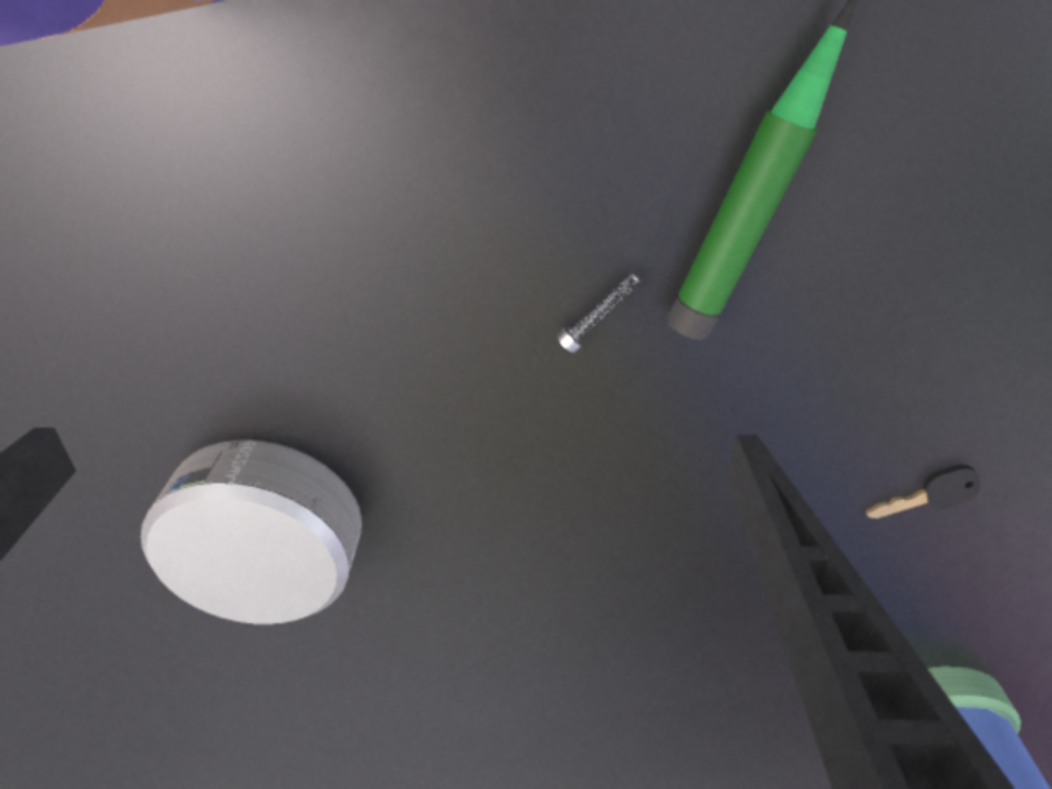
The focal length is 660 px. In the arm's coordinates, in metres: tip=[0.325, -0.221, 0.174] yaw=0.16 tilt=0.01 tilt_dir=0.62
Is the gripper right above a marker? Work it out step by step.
Marker: pixel (758, 188)
Going straight down, the gripper lands at: (467, 184)
Offset right in the image ≈ 0.092 m
Offset up in the image ≈ 0.004 m
Image right, in the arm's axes = (cos(yaw), sin(yaw)) = (cos(0.16), sin(0.16)) = (0.987, 0.159)
Image up, in the arm's axes = (-sin(yaw), cos(yaw)) = (-0.159, 0.987)
Move = offset right · image right + offset up · image up = 0.092 · (0.987, 0.159) + 0.004 · (-0.159, 0.987) = (0.090, 0.019) m
Goal = tip + move = (0.325, -0.221) + (0.090, 0.019) = (0.415, -0.202) m
Distance to move = √(0.090² + 0.019²) = 0.092 m
Lined up (within 0.02 m)? 0.092 ≥ 0.02, so no
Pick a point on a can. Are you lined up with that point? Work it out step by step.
Can: pixel (253, 533)
Going straight down, the gripper lands at: (467, 184)
Offset right in the image ≈ -0.089 m
Offset up in the image ≈ -0.129 m
Image right, in the arm's axes = (cos(yaw), sin(yaw)) = (cos(0.16), sin(0.16)) = (0.987, 0.159)
Image up, in the arm's axes = (-sin(yaw), cos(yaw)) = (-0.159, 0.987)
Move = offset right · image right + offset up · image up = -0.089 · (0.987, 0.159) + (-0.129) · (-0.159, 0.987) = (-0.067, -0.141) m
Goal = tip + move = (0.325, -0.221) + (-0.067, -0.141) = (0.258, -0.362) m
Distance to move = √((-0.067)² + (-0.141)²) = 0.156 m
Lined up (within 0.02 m)? 0.156 ≥ 0.02, so no
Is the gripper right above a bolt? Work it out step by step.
Bolt: pixel (595, 314)
Going straight down, the gripper lands at: (467, 184)
Offset right in the image ≈ 0.045 m
Offset up in the image ≈ -0.045 m
Image right, in the arm's axes = (cos(yaw), sin(yaw)) = (cos(0.16), sin(0.16)) = (0.987, 0.159)
Image up, in the arm's axes = (-sin(yaw), cos(yaw)) = (-0.159, 0.987)
Move = offset right · image right + offset up · image up = 0.045 · (0.987, 0.159) + (-0.045) · (-0.159, 0.987) = (0.052, -0.037) m
Goal = tip + move = (0.325, -0.221) + (0.052, -0.037) = (0.377, -0.258) m
Distance to move = √(0.052² + (-0.037)²) = 0.064 m
Lined up (within 0.02 m)? 0.064 ≥ 0.02, so no
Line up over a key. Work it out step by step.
Key: pixel (936, 492)
Going straight down, the gripper lands at: (467, 184)
Offset right in the image ≈ 0.201 m
Offset up in the image ≈ -0.134 m
Image right, in the arm's axes = (cos(yaw), sin(yaw)) = (cos(0.16), sin(0.16)) = (0.987, 0.159)
Image up, in the arm's axes = (-sin(yaw), cos(yaw)) = (-0.159, 0.987)
Move = offset right · image right + offset up · image up = 0.201 · (0.987, 0.159) + (-0.134) · (-0.159, 0.987) = (0.220, -0.100) m
Goal = tip + move = (0.325, -0.221) + (0.220, -0.100) = (0.545, -0.321) m
Distance to move = √(0.220² + (-0.100)²) = 0.242 m
Lined up already (within 0.02 m)? 0.242 ≥ 0.02, so no
